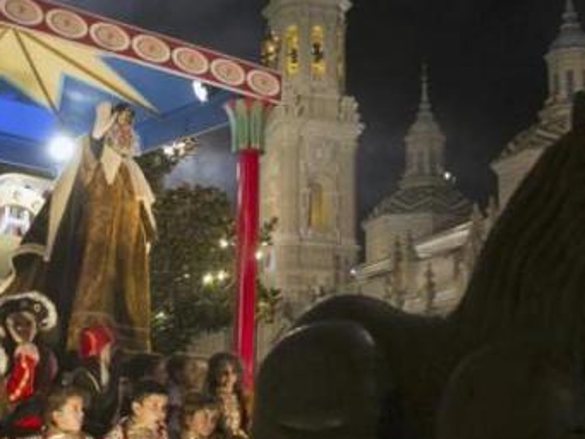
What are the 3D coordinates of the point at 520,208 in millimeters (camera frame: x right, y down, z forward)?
(680, -32, 3193)

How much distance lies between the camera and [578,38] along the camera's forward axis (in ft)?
168

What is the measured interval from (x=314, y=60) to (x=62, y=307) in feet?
135

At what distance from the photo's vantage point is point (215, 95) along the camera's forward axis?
37.4ft

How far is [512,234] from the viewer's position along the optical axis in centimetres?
318

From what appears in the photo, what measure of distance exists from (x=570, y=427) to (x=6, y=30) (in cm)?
905

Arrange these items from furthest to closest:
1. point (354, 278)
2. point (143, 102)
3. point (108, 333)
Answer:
point (354, 278), point (143, 102), point (108, 333)

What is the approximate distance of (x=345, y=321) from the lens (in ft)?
11.8

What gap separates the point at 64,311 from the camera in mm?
8966

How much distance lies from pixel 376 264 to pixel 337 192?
7.62 m

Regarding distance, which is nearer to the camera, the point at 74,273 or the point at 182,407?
the point at 182,407

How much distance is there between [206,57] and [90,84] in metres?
2.11

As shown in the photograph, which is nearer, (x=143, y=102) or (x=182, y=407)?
(x=182, y=407)

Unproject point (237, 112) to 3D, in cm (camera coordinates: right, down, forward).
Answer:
(-62, -116, 1098)

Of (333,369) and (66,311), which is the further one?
(66,311)

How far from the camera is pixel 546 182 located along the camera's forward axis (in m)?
3.15

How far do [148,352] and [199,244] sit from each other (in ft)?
36.3

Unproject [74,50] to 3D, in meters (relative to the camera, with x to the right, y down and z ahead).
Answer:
(-2.41, -1.87, 10.89)

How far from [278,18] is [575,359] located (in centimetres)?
4798

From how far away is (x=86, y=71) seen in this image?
37.4 feet

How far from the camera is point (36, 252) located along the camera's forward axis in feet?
30.2

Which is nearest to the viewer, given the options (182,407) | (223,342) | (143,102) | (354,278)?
(182,407)

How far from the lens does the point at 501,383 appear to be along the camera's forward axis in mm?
2834
